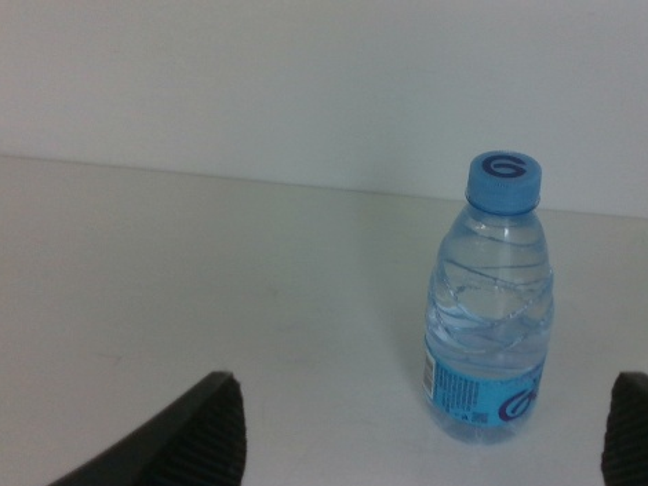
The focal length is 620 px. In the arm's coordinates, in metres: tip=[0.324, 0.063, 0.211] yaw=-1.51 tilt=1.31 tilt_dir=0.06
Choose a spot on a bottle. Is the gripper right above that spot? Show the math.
Bottle: pixel (491, 324)
Going straight down, the gripper lands: below the image
Offset right in the image ≈ 0.037 m
Offset up in the image ≈ 0.136 m
Image right, in the arm's axes = (cos(yaw), sin(yaw)) = (cos(-1.51), sin(-1.51)) = (0.061, -0.998)
Image up, in the arm's axes = (-sin(yaw), cos(yaw)) = (0.998, 0.061)
Move = offset right × image right + offset up × image up = 0.037 × (0.061, -0.998) + 0.136 × (0.998, 0.061) = (0.138, -0.029) m
Goal = tip + move = (0.324, 0.063) + (0.138, -0.029) = (0.462, 0.034) m
Distance to move = √(0.138² + (-0.029)²) = 0.141 m
Lined up (within 0.02 m)? 0.141 ≥ 0.02, so no
